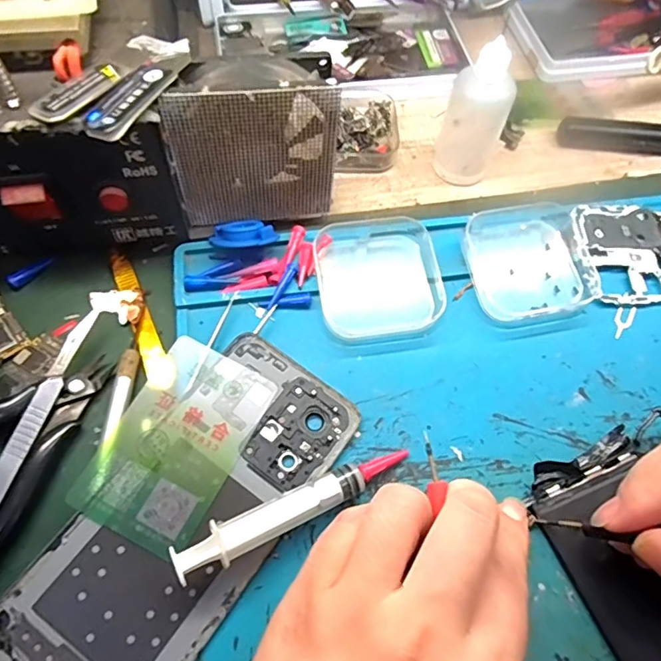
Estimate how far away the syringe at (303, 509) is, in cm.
20.7
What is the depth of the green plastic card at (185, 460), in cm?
22.4
